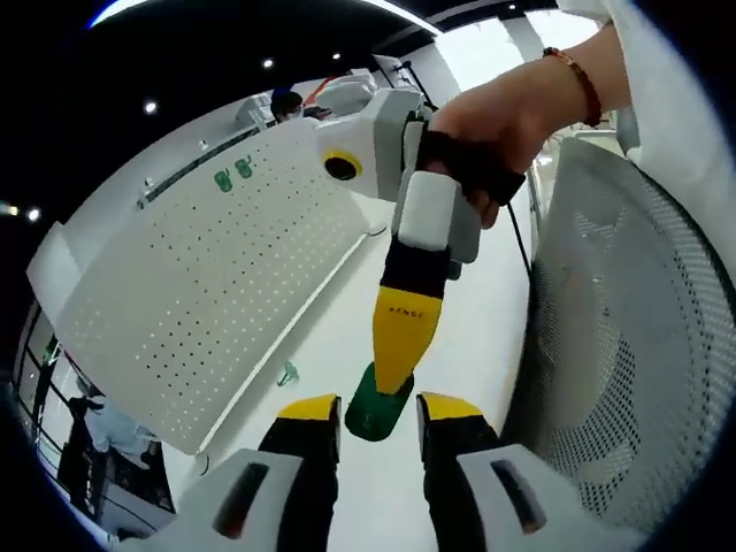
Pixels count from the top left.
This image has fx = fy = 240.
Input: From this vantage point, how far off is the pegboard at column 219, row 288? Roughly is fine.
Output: 37cm
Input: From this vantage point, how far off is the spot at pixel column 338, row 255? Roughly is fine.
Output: 58cm
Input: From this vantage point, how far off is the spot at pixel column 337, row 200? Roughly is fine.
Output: 58cm
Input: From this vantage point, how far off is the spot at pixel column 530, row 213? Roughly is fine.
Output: 37cm
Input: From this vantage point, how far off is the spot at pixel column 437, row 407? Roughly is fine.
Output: 9cm
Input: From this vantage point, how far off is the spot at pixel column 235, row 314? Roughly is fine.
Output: 39cm
